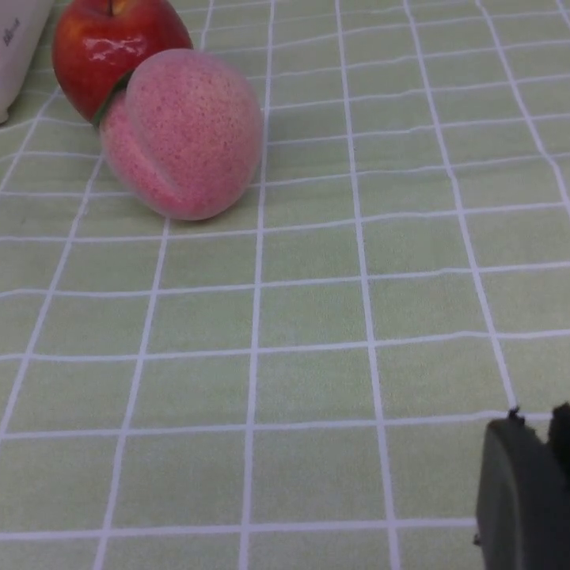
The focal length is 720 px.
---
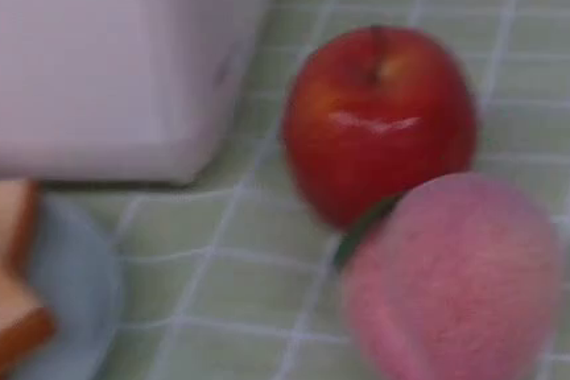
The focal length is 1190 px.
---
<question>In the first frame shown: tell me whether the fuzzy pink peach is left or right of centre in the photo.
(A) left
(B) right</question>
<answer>A</answer>
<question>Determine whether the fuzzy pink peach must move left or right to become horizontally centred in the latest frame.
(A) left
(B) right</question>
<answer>A</answer>
